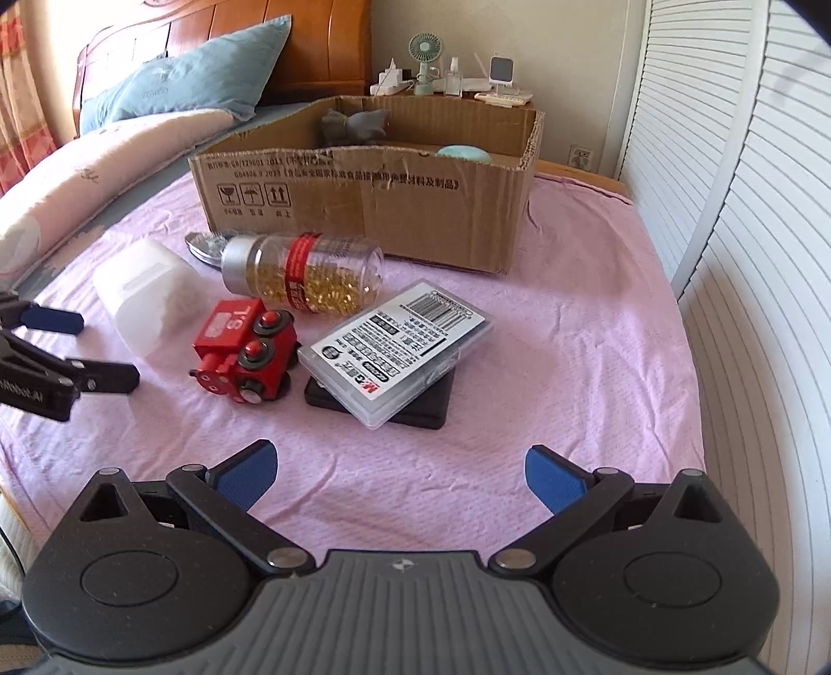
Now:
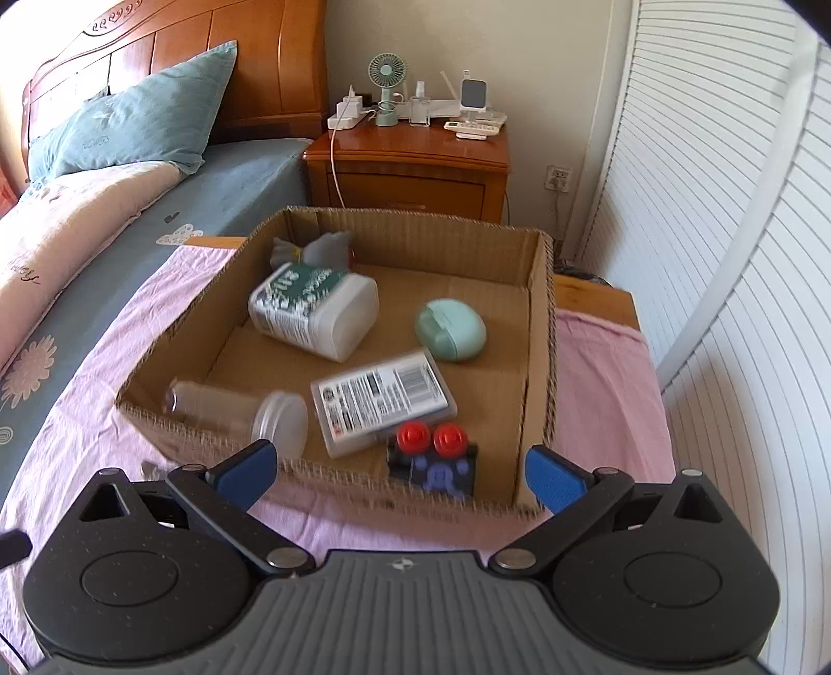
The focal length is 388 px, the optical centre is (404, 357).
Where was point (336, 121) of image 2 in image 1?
[377, 88]
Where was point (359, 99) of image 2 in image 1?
[399, 71]
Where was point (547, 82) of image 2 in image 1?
[570, 67]
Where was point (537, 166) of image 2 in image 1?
[560, 145]
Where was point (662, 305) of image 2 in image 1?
[669, 249]
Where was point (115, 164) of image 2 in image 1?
[172, 110]
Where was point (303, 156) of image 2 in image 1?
hidden
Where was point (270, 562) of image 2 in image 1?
on the gripper
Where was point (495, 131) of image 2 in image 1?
[520, 102]
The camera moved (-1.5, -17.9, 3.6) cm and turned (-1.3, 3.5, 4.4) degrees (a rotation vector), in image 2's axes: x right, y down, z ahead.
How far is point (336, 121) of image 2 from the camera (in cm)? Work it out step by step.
Same point in image 1: (377, 88)
Lens distortion: too large to triangulate
Depth ≈ 87.4 cm
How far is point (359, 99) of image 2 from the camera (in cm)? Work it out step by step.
Same point in image 1: (399, 71)
Lens distortion: too large to triangulate
Depth ≈ 86.7 cm
